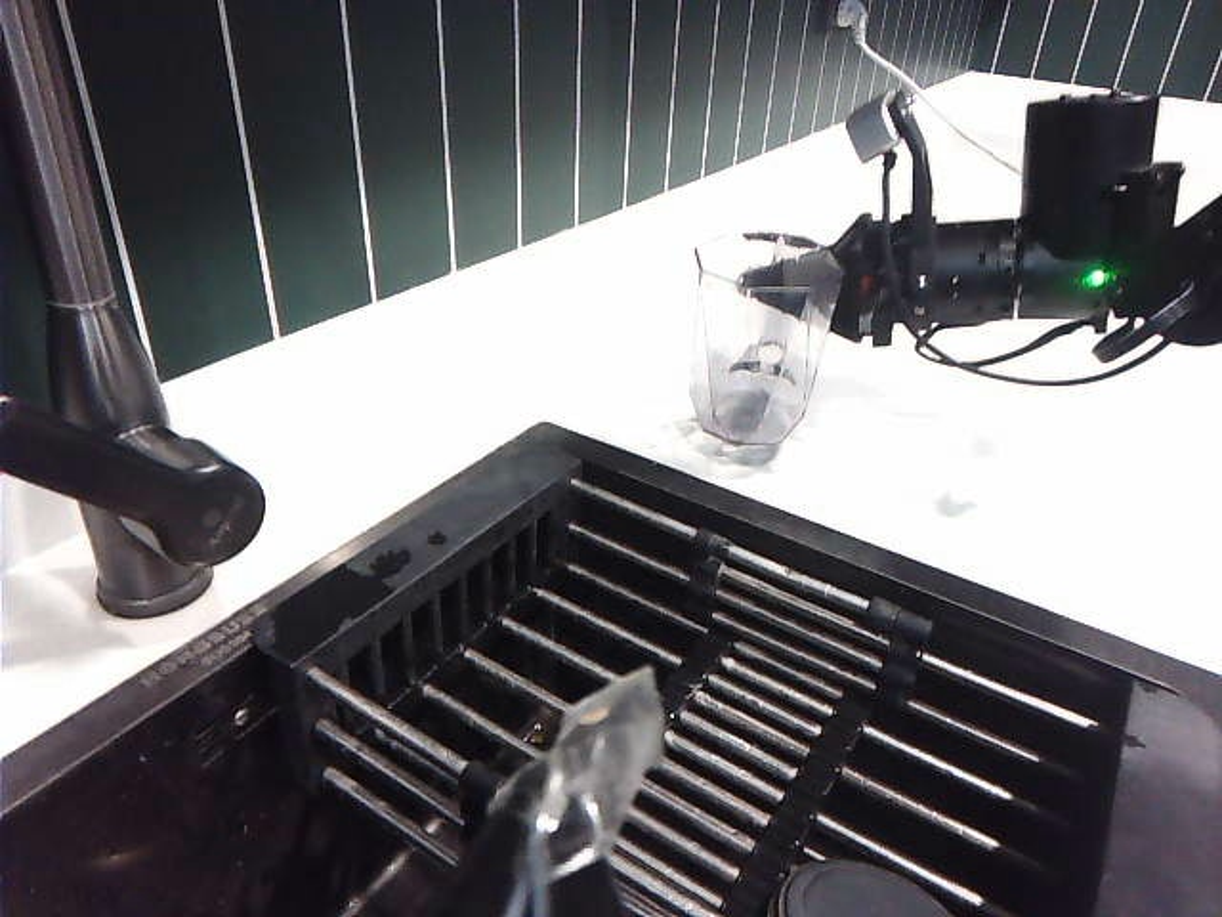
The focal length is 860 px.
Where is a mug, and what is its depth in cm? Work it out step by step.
Position in the image: (760, 341)
Edge pixels: (761, 447), (768, 233)
Size in pixels = sqrt((768 - 761)^2 + (447 - 233)^2) = 214 px
Actual size: about 12.2 cm
Distance = focal length * actual size / size in pixels = 860 * 12.2 / 214 = 49.0 cm
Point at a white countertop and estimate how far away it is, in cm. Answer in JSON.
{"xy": [573, 306], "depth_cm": 74.5}
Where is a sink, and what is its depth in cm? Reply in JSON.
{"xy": [382, 575], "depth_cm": 41.4}
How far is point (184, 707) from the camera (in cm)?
35.2
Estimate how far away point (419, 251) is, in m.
0.59
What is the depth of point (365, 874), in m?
0.49
